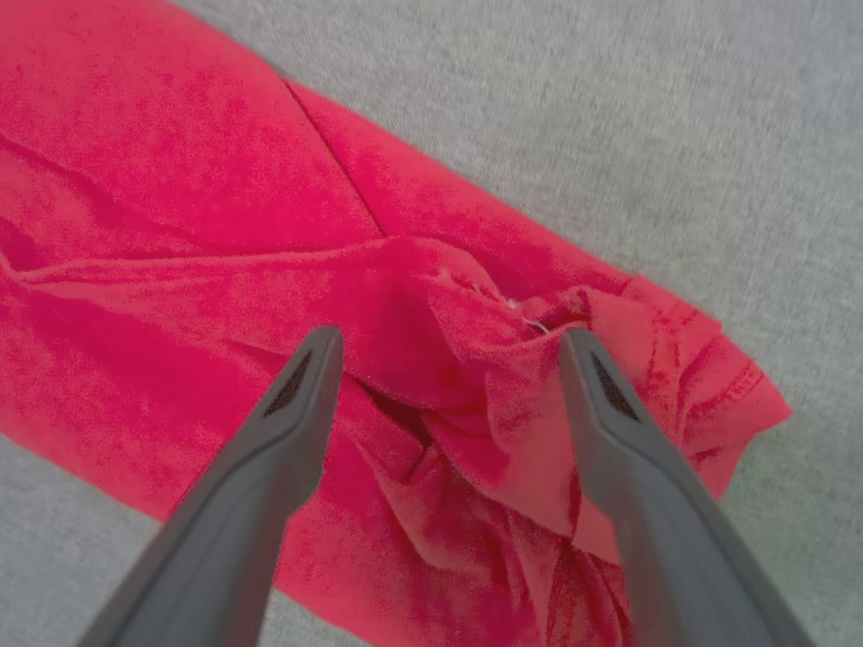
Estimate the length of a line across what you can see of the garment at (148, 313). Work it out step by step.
Actual size ~ 12.7 cm
Edges: (61, 464), (285, 80)
Size in the image = sqrt((285 - 61)**2 + (464 - 80)**2) = 445 px
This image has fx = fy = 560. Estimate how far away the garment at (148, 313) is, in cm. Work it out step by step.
Depth = focal length * actual size / size in the image = 560 * 12.7 / 445 = 16.0 cm
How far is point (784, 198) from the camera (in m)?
0.157
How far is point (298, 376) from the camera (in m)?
0.092
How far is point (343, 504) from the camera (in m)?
0.138
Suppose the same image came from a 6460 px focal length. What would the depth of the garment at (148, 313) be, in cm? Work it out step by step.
Depth = focal length * actual size / size in the image = 6460 * 12.7 / 445 = 184.4 cm
